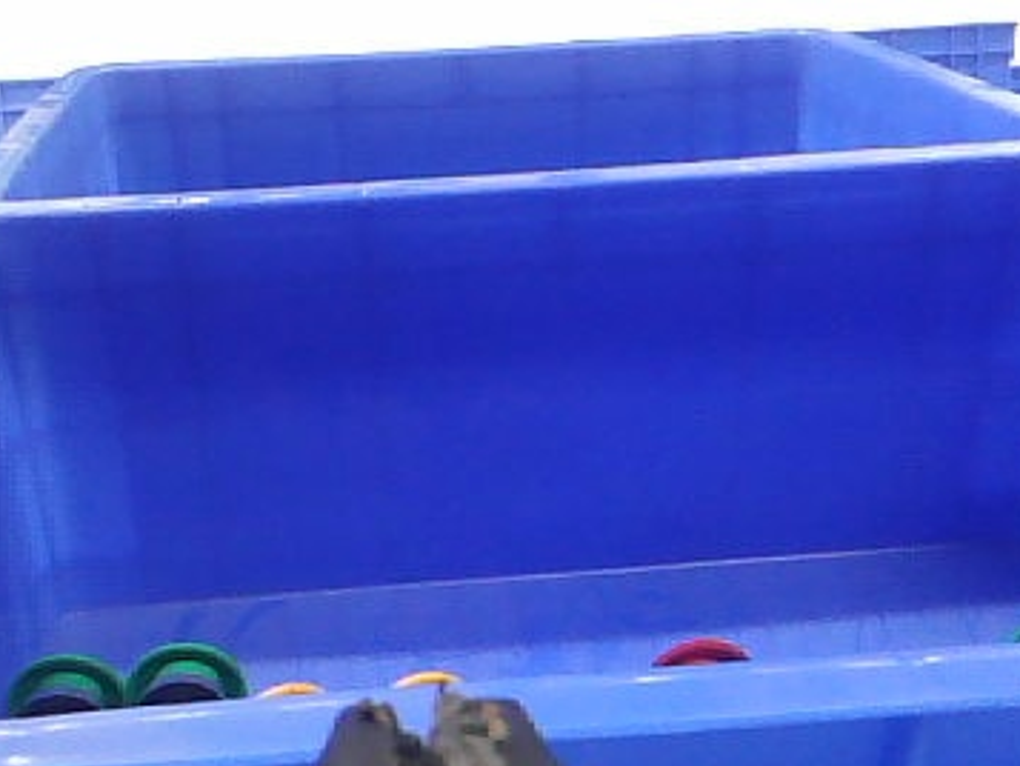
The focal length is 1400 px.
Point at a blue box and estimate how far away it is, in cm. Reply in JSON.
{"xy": [232, 124], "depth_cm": 79.4}
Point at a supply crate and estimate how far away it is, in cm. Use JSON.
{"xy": [861, 418], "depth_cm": 53.6}
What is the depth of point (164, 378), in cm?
50.5
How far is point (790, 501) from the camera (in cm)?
54.9
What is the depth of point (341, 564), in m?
0.545
